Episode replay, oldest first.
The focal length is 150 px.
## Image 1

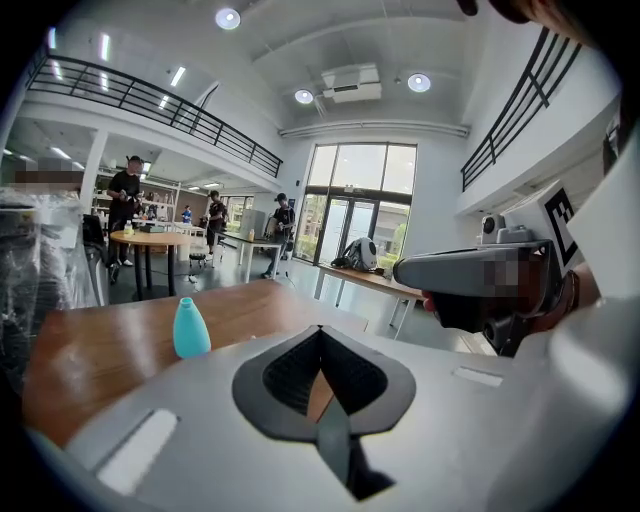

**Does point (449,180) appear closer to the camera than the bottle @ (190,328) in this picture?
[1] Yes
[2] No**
2

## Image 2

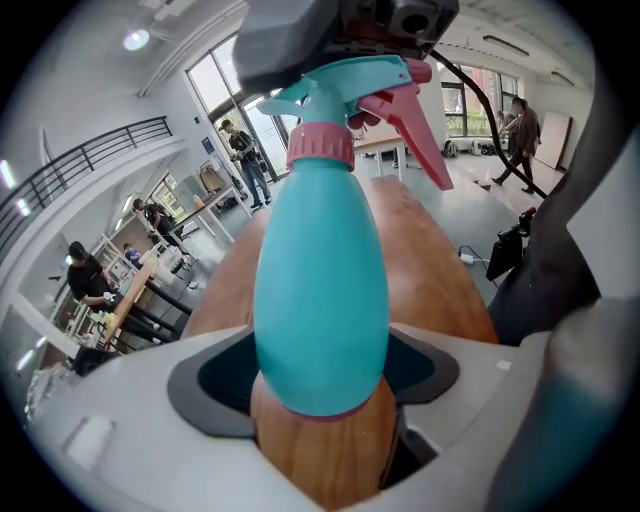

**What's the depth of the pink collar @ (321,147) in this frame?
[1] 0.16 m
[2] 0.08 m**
2

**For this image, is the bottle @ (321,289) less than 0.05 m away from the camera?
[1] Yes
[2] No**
2

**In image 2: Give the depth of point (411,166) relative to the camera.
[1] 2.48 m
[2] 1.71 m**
1

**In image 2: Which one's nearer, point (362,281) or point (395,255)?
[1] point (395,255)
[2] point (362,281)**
2

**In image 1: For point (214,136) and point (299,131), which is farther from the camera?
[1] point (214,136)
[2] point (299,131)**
2

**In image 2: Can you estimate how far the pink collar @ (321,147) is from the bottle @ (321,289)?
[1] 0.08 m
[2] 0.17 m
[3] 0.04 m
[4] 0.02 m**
1

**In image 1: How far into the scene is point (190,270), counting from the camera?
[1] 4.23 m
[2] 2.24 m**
2

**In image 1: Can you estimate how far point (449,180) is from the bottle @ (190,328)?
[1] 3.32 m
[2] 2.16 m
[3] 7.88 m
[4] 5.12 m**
4

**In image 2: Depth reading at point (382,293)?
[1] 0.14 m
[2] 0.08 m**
2

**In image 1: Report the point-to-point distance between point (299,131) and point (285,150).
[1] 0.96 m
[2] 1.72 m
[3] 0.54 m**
1

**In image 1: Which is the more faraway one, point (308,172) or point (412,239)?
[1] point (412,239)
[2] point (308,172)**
2

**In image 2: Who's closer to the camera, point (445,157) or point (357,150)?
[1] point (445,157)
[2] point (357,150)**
2

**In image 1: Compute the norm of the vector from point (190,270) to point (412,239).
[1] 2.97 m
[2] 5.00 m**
2

